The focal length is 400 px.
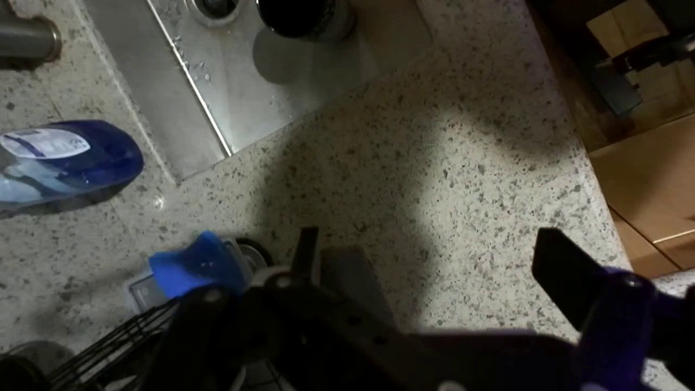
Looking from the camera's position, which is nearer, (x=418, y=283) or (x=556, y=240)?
(x=556, y=240)

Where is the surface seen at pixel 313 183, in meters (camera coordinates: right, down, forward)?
(-0.046, -0.016, 0.491)

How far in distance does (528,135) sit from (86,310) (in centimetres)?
55.6

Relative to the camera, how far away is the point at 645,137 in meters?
0.968

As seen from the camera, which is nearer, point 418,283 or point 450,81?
point 450,81

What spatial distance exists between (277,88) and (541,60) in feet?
1.284

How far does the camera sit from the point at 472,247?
45.8cm

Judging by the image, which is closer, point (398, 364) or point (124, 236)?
point (398, 364)

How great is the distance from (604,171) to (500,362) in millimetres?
969

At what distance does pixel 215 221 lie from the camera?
1.784 ft

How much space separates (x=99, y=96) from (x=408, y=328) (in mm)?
517

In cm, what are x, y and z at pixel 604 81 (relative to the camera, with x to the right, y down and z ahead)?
(67.6, -30.6, 106.2)

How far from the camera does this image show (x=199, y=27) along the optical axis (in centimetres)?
64.4

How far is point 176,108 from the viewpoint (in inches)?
24.10

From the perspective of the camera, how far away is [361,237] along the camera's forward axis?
1.616ft

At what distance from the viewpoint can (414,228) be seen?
471mm

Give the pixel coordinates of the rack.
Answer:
(108,347)

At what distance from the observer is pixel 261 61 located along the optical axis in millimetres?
632
